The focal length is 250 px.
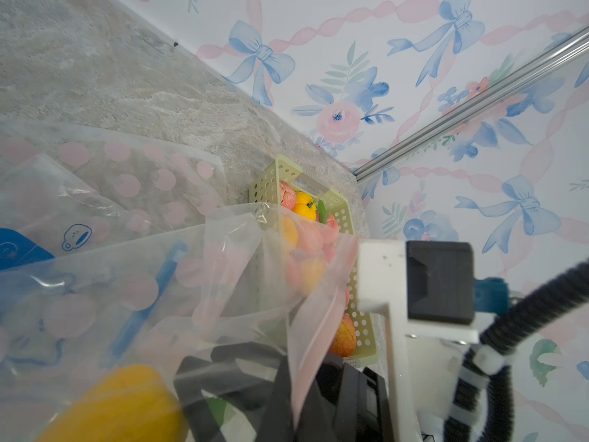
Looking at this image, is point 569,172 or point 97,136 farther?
point 569,172

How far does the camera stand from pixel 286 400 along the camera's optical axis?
0.230 feet

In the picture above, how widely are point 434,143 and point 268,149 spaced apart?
531 mm

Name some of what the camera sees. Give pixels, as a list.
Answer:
- bag (108,290)
- yellow peach (119,405)

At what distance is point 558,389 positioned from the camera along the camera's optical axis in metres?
0.477

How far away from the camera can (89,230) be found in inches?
9.71

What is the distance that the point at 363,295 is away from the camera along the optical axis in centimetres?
10.3

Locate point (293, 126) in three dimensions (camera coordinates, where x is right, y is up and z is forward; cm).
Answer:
(-0.3, 23.4, 66.4)

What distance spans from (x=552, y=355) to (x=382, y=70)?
665 millimetres

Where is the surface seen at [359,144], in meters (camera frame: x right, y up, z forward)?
(0.203, 0.222, 0.774)

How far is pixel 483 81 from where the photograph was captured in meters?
0.643

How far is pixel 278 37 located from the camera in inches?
19.04

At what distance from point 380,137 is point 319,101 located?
9.86 inches

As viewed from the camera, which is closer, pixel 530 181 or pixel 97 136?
pixel 97 136

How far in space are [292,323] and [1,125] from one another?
0.320m

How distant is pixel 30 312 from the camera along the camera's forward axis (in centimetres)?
19.7

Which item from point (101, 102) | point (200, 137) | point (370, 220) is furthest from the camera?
point (370, 220)

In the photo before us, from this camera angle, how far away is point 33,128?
245mm
